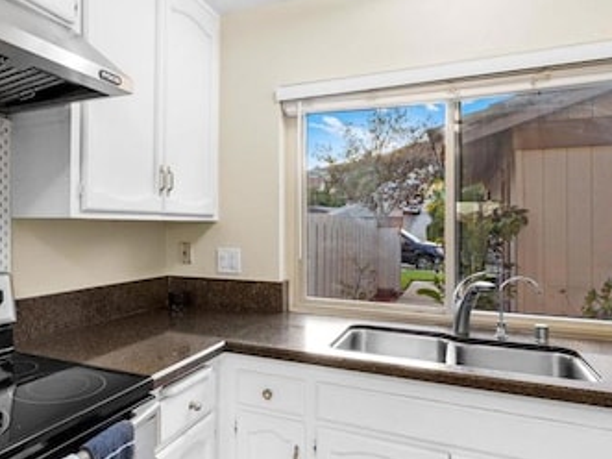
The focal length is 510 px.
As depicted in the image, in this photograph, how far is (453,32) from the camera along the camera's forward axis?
2176 millimetres

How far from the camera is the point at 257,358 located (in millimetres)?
1768

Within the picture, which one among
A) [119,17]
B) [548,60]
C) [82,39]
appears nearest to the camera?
[82,39]

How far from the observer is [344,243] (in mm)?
2427

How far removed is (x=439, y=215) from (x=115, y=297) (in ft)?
4.64

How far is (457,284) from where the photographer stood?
2.27 m

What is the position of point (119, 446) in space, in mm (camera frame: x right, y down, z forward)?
(-437, 505, 1126)

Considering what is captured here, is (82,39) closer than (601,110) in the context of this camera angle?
Yes

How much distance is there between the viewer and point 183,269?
2.48 metres

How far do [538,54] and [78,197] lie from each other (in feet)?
5.68

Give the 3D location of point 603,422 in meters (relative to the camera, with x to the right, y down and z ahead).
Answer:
(0.72, 0.49, 1.49)

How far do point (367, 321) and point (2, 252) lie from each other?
1489 millimetres

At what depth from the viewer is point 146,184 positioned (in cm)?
179

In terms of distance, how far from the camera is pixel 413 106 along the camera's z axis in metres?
2.33

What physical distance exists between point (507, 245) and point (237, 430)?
1.28m

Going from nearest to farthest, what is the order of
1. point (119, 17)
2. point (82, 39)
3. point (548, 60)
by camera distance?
point (82, 39), point (119, 17), point (548, 60)

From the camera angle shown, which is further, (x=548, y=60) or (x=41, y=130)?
(x=548, y=60)

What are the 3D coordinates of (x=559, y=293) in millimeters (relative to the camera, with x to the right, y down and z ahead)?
(917, 238, 2186)

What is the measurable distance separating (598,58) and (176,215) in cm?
162

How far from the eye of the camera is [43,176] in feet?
4.83

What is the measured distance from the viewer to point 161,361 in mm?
1461

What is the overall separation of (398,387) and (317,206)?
104 centimetres
